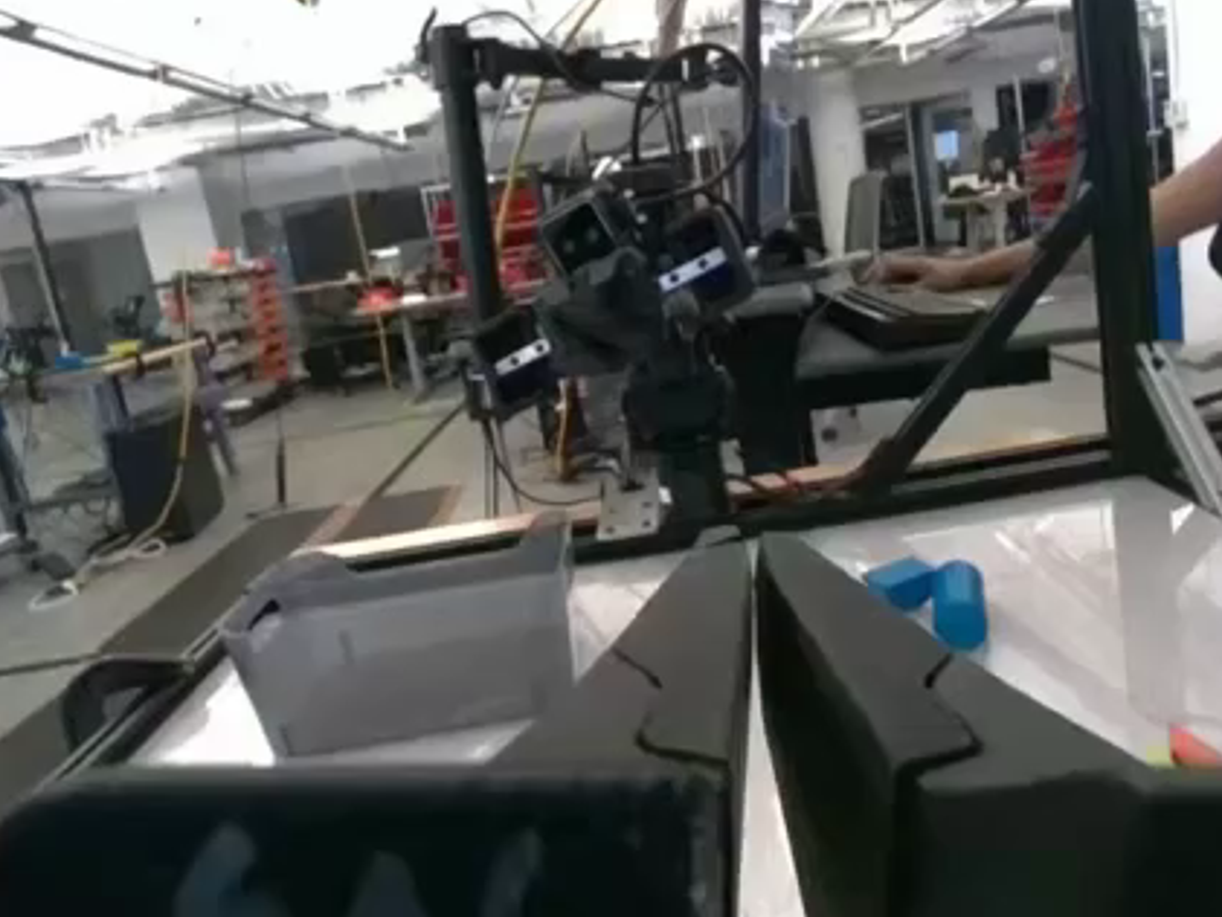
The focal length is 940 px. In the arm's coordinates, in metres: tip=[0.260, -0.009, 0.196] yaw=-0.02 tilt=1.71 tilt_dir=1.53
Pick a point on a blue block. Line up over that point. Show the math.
Blue block: pixel (959, 613)
Spot straight below the gripper: below the picture
Gap right in the picture ≈ 0.098 m
Gap up in the picture ≈ 0.304 m
Picture right, in the arm's axes = (cos(yaw), sin(yaw)) = (cos(-0.02), sin(-0.02)) = (1.000, -0.020)
Picture up, in the arm's axes = (-sin(yaw), cos(yaw)) = (0.020, 1.000)
Move = gap right · picture right + gap up · picture up = 0.098 · (1.000, -0.020) + 0.304 · (0.020, 1.000) = (0.104, 0.302) m
Goal = tip + move = (0.260, -0.009) + (0.104, 0.302) = (0.364, 0.293) m
Length of the move = √(0.104² + 0.302²) = 0.319 m
Lined up already (within 0.02 m)? 0.319 ≥ 0.02, so no
